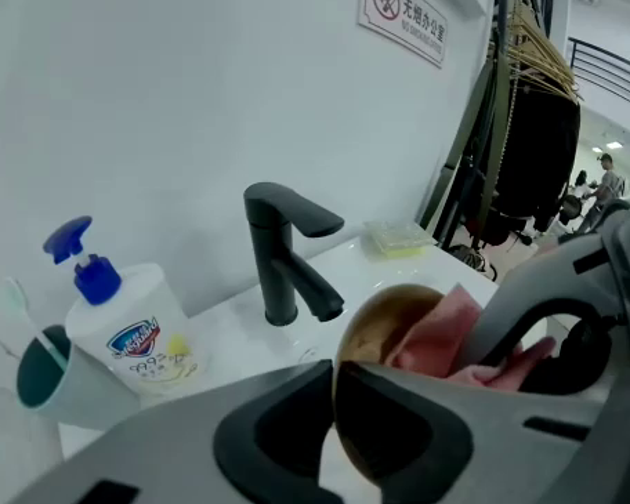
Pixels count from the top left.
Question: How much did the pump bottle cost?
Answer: Can't tell from the photo.

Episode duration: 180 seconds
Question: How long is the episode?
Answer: 180 seconds

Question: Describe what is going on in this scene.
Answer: Two grippers are working over a white sink, one holding a bowl and the other pressing a pink cloth into it. Toiletries sit beside the tap, and a no-smoking notice is on the wall behind. Clothes hangers and bags hang to the right, with people further back in the room.

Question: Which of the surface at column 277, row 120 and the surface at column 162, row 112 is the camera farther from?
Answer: The surface at column 277, row 120 is more distant.

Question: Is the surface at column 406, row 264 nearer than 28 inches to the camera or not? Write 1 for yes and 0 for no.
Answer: 1

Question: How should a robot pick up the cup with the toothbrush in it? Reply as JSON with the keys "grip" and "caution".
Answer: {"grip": "hold the cup gently around its sides", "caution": "keep it upright so the toothbrush doesn't fall out"}

